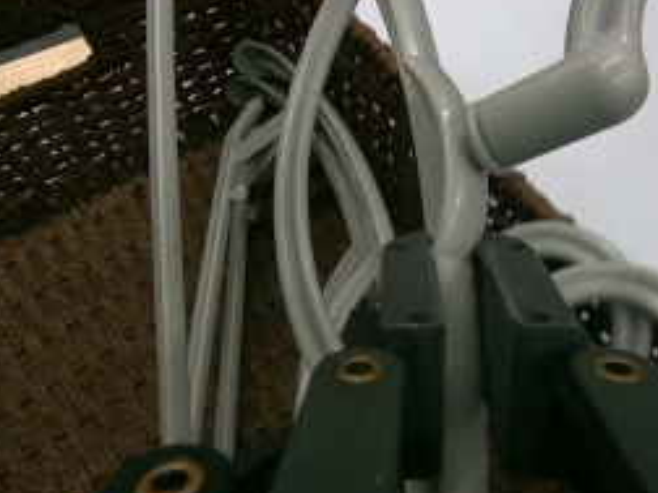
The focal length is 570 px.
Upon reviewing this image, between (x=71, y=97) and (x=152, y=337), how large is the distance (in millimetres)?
129

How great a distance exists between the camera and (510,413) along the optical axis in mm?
73

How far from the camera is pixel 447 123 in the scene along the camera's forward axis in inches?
4.37

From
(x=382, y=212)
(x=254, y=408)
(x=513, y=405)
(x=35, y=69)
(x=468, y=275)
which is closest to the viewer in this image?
(x=513, y=405)

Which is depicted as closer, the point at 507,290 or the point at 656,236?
the point at 507,290

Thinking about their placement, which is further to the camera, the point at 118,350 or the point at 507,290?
the point at 118,350

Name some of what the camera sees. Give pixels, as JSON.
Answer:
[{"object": "grey plastic hanger", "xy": [447, 163]}]

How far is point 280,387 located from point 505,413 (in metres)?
0.207

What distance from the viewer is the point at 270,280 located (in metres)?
0.303

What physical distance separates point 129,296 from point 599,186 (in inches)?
10.78

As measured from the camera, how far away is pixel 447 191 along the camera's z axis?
0.101 metres

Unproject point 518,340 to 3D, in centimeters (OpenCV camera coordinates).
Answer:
(2.5, 1.2, 7.2)

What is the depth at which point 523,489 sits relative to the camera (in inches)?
9.43

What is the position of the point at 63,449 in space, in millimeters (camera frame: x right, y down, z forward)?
(-114, 89, 263)

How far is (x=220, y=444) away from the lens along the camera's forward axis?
25.4 cm

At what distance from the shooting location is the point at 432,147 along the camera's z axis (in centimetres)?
11.4

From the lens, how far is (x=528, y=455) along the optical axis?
0.072 meters

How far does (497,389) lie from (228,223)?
212 millimetres
